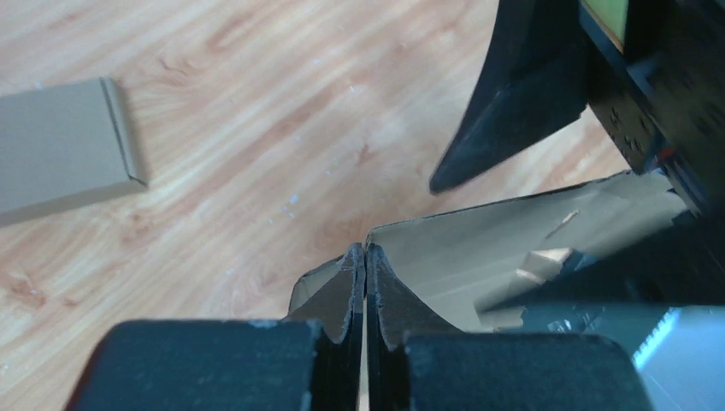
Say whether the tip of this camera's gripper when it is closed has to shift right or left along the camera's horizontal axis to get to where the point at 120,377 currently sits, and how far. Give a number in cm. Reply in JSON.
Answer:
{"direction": "left", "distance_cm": 1.9}

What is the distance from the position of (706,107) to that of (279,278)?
0.28 meters

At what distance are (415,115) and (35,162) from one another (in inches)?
11.81

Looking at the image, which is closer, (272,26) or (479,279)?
(479,279)

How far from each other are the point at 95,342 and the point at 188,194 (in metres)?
0.13

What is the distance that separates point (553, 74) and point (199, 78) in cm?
28.3

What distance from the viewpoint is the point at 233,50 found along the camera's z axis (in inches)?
12.72

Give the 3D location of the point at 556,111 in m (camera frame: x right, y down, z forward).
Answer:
(0.082, -0.043, 0.161)

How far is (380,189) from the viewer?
33.6 cm

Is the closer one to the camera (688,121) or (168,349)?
(168,349)

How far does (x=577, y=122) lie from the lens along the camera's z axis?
0.39 m

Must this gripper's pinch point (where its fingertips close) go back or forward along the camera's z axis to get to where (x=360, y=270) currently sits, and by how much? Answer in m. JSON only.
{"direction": "back", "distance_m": 0.034}

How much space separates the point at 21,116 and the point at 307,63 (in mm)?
216

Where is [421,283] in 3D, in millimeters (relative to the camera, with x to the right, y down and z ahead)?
(24, 34, 169)

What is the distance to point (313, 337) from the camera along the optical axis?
0.03 metres

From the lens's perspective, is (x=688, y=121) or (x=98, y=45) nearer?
(x=688, y=121)

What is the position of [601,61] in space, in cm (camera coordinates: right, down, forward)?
(8.0, -5.1, 12.6)

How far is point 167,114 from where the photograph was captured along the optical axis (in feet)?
1.01

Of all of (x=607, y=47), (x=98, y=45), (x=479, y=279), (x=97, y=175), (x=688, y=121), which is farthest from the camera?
(x=98, y=45)

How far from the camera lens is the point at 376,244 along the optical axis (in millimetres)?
146

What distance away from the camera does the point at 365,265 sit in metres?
0.12

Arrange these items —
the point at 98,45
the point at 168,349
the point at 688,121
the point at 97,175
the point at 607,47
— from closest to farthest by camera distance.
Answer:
the point at 168,349
the point at 688,121
the point at 607,47
the point at 97,175
the point at 98,45

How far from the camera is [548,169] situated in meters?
0.37

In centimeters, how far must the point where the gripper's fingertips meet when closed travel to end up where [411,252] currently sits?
2.1

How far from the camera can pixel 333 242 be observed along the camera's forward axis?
32.3 centimetres

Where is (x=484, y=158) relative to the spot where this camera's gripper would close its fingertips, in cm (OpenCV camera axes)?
(5.6, -4.1, 2.4)

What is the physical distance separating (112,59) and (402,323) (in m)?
0.35
